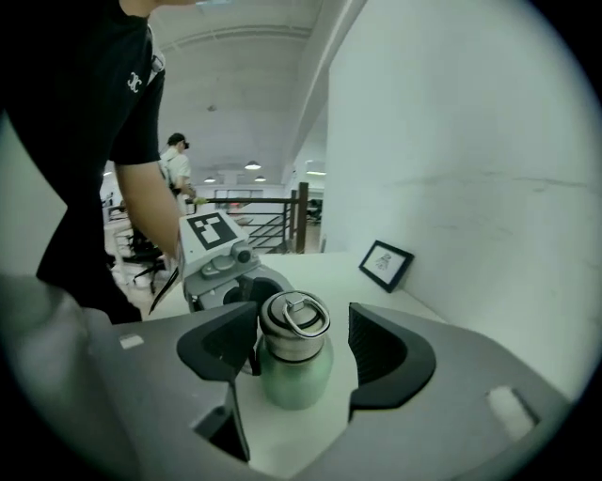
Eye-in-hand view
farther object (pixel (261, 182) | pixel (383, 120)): Pixel (261, 182)
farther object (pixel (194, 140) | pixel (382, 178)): Pixel (194, 140)
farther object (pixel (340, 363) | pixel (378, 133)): Pixel (378, 133)
